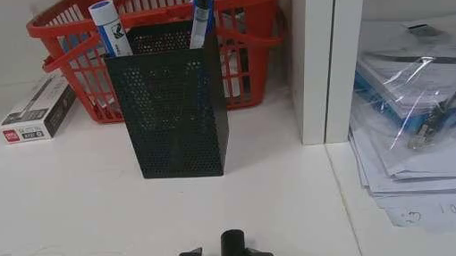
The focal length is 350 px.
- greater camera distance (the small white box, the white shelf divider): the small white box
- the blue-capped marker distance from viewpoint: 23 centimetres
